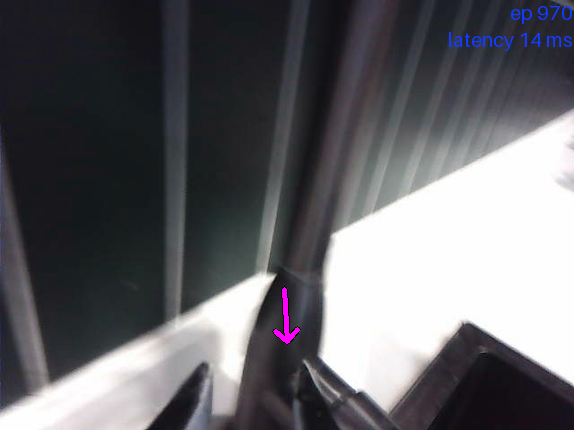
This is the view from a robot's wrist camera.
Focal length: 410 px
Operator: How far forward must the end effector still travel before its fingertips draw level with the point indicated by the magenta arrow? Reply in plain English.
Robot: Still 70 millimeters.
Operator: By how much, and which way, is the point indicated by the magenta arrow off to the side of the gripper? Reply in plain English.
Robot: Around 5 millimeters right.
